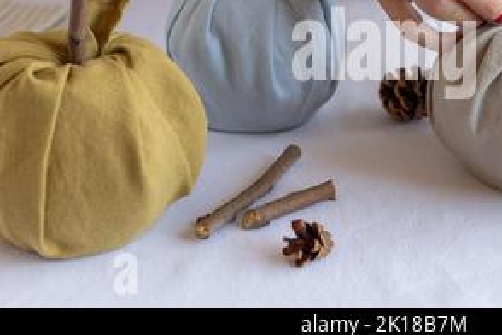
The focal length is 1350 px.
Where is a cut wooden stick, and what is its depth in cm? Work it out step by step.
Position in the image: (248, 195)
Edge pixels: (198, 236), (301, 151)
Size in pixels = √((301 - 198)² + (236 - 151)²) = 134 px
Actual size ≈ 8.1 cm
Depth = focal length · actual size / size in pixels = 1350 · 8.1 / 134 = 81.6 cm
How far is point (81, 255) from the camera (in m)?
0.779
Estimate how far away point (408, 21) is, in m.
0.882
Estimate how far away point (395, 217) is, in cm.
82.1
